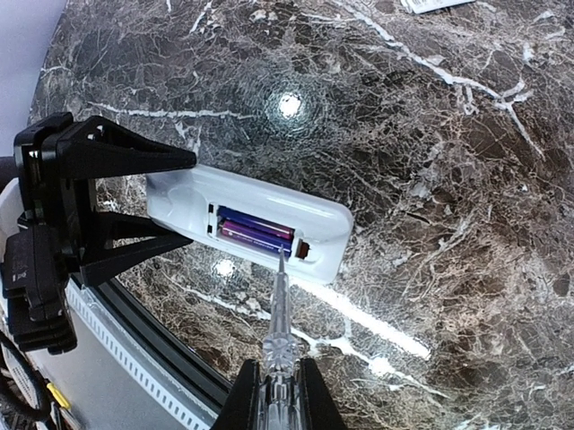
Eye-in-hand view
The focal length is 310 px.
Need depth of the point at (239, 149) from the camera. Give it in centimetres.
Answer: ~25.3 cm
distance camera the point at (129, 291)
Give it in centimetres.
Answer: ~33.4 cm
Work out how far the point at (266, 140) is from the camera's viewpoint. Give it in centimetres.
Answer: ~24.2 cm
Which is closer to the camera if you compare the point at (490, 263) and the point at (249, 141)?
Answer: the point at (490, 263)
I want to know how far the point at (455, 359) is from the camera. Give it in centimetres.
Answer: ~19.0 cm
i need the depth for the point at (399, 308)
Give it in centimetres.
Answer: ~20.8 cm
